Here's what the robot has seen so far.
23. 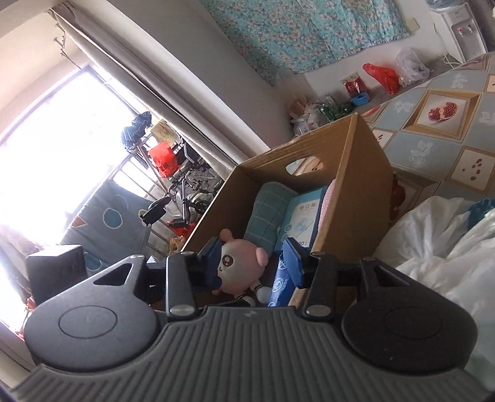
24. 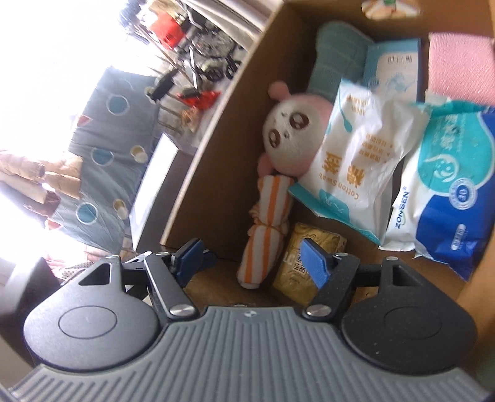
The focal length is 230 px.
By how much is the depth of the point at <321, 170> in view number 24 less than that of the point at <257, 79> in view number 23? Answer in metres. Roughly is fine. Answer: 1.6 m
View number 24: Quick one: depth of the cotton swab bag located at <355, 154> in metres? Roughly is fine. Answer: about 0.2 m
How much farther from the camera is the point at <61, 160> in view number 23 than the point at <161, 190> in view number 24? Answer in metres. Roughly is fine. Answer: 1.0 m
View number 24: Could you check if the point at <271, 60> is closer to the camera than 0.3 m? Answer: yes
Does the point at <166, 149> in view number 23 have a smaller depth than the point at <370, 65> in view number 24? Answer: no
